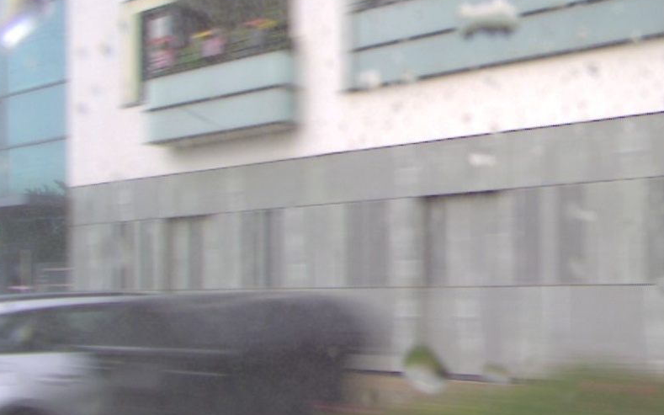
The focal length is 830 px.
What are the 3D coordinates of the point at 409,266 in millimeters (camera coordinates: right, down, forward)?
(1134, 818, 11976)

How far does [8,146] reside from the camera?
2011 centimetres

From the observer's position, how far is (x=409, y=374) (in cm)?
1189

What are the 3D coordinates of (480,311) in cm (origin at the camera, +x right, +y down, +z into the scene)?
(206, 138, 1124)

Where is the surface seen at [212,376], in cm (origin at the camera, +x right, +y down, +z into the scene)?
(-52, 73, 386)

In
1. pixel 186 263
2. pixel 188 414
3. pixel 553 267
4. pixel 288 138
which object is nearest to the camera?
pixel 188 414

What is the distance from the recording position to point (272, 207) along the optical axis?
552 inches

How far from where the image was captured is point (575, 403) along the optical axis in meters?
4.43

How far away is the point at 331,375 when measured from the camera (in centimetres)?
443

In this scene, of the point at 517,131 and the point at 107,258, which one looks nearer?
the point at 517,131

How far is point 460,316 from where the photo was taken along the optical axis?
1148 cm

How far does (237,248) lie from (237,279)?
1.65 feet

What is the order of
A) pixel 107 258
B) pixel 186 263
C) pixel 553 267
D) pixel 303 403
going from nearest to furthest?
pixel 303 403
pixel 553 267
pixel 186 263
pixel 107 258

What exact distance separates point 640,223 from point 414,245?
11.5ft

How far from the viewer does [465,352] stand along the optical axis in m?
11.4

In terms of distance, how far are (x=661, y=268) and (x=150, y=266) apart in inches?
389

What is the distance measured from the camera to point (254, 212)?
14.3 meters

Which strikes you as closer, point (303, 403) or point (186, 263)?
point (303, 403)

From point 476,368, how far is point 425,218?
2.23 m

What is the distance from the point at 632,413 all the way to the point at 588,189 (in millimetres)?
6290

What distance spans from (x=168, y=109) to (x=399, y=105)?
15.3ft

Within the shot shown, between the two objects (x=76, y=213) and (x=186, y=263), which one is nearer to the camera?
(x=186, y=263)

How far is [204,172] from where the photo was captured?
15262mm
